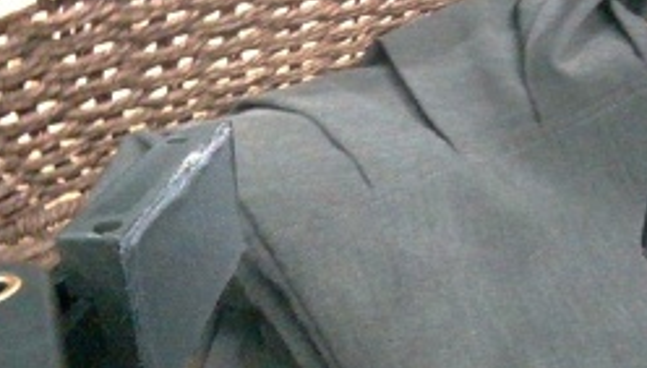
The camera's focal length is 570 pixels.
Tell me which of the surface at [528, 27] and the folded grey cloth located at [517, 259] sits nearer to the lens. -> folded grey cloth located at [517, 259]
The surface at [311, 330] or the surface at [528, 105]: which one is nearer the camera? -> surface at [311, 330]
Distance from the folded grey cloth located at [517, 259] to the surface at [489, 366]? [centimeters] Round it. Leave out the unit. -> 4
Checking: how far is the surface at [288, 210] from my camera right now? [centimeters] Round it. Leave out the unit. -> 18
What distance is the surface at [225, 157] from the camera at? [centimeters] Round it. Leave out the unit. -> 9
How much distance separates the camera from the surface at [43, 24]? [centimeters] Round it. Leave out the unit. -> 18
